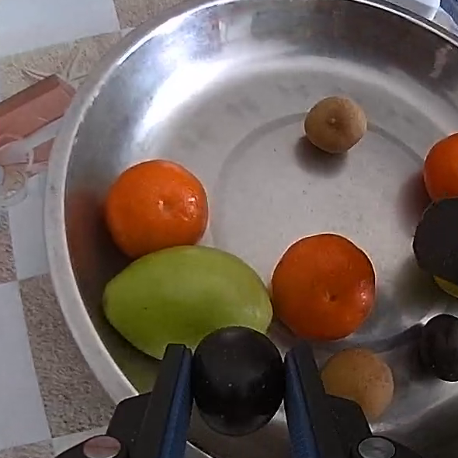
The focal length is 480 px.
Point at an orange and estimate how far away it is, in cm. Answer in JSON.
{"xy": [157, 202], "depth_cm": 15.7}
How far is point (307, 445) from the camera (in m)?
0.083
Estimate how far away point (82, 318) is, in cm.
13.5
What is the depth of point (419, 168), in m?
0.216
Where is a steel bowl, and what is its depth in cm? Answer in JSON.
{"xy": [213, 86], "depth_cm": 21.5}
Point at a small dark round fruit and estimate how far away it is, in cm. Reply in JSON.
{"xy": [234, 366], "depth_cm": 10.9}
